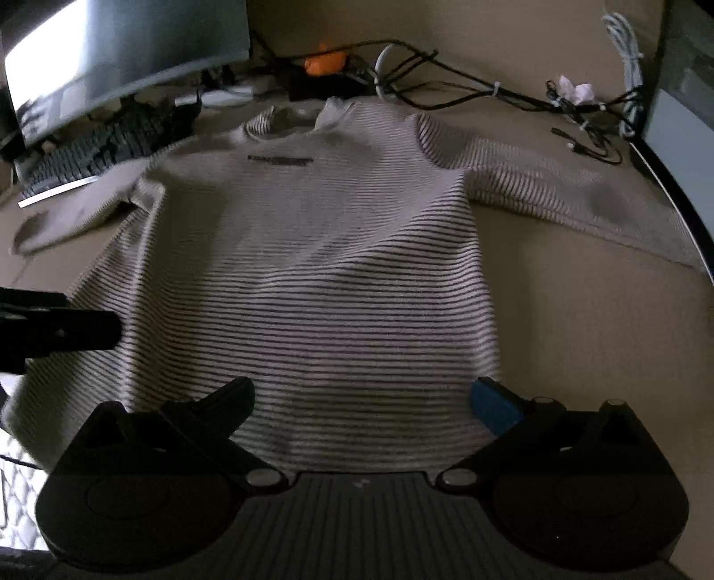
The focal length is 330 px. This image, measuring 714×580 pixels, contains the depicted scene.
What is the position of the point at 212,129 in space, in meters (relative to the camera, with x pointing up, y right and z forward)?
(0.225, -0.207, 0.367)

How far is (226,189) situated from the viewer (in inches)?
10.04

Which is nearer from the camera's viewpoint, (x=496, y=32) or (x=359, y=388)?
(x=359, y=388)

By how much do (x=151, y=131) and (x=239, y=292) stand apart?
31.3cm

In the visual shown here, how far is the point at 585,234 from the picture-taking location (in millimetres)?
230

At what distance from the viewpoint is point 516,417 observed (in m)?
0.09

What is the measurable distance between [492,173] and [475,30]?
0.27 m

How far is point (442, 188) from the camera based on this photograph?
222 mm

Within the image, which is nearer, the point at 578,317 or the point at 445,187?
the point at 578,317

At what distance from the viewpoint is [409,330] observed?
18.2cm

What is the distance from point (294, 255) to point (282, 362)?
0.08 metres

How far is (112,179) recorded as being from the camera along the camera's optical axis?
251 millimetres

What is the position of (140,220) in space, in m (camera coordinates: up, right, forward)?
(0.070, -0.207, 0.245)

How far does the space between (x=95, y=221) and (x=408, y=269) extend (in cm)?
32.8

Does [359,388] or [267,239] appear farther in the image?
[267,239]

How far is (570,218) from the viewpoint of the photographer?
0.23m

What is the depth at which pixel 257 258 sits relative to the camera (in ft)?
0.72

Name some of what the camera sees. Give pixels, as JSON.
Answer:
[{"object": "curved monitor", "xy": [111, 58]}]
